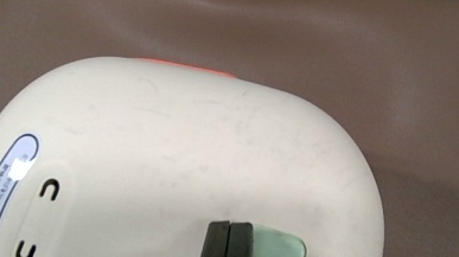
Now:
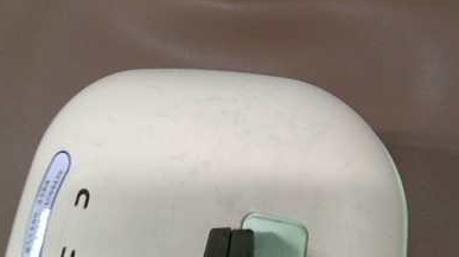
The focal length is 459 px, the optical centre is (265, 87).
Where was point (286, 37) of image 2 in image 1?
[265, 44]
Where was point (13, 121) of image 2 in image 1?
out of view
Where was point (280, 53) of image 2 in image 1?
[257, 60]
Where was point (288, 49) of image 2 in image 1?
[266, 56]
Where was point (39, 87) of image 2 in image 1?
out of view
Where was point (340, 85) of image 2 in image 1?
[316, 99]
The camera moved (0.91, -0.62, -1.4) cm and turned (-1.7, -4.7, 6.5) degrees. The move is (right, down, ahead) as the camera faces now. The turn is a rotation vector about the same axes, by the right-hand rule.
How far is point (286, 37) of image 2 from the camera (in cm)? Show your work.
Same point in image 1: (265, 44)
Lens distortion: small
With the camera's turn undone = (265, 44) rotated by (1.7, 4.7, -6.5) degrees = (297, 28)
Shift in x = 297 − 286 = 11 px
Pixels from centre = 297 − 265 = 32 px
Depth = (focal length × move right − pixels from centre × move ahead) / shift = (459 × 0.91 − 32 × (-1.4)) / 11 = (417.69 − (-44.8)) / 11 = 462.49 / 11 = 42.0 cm
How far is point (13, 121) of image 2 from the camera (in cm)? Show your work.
Same point in image 1: out of view, so can't triangulate
Depth by eye ≈ 48.7 cm
